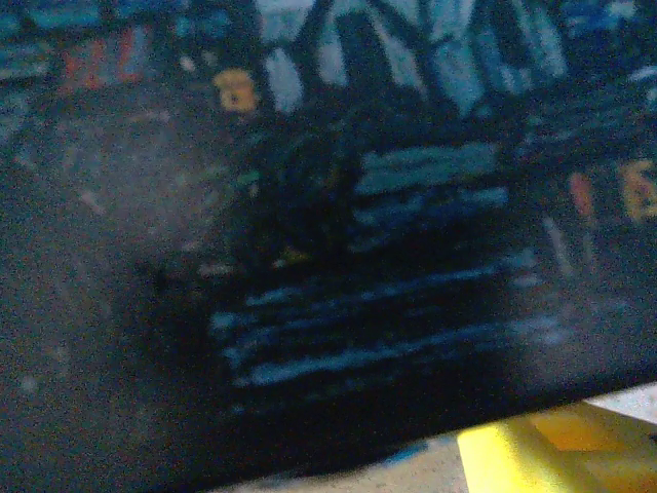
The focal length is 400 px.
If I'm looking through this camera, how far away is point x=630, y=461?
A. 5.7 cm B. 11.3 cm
A
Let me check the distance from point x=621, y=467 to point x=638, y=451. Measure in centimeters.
0.5 cm
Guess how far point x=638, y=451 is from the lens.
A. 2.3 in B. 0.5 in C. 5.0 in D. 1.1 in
A
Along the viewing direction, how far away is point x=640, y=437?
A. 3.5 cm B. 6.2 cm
B
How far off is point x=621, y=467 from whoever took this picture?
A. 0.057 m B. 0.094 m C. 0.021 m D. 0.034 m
A
